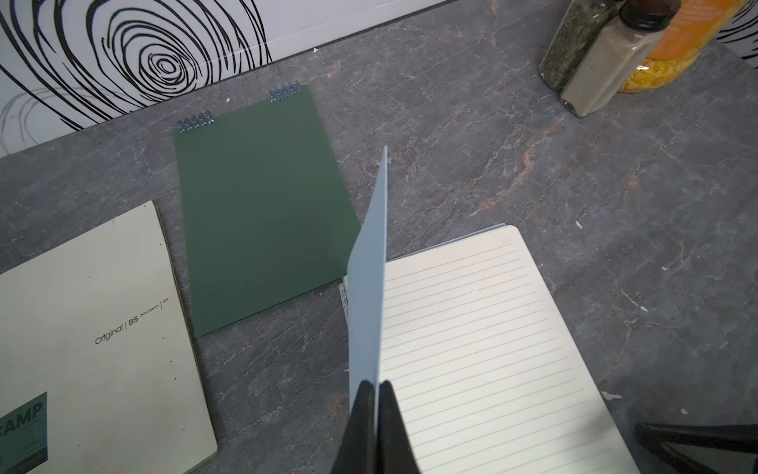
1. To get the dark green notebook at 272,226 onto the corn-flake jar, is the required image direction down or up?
up
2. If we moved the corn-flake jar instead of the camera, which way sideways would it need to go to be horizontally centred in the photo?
left
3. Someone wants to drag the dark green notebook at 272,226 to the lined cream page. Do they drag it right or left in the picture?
right
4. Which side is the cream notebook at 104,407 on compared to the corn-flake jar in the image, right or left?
left
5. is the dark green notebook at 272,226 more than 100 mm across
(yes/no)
Yes.
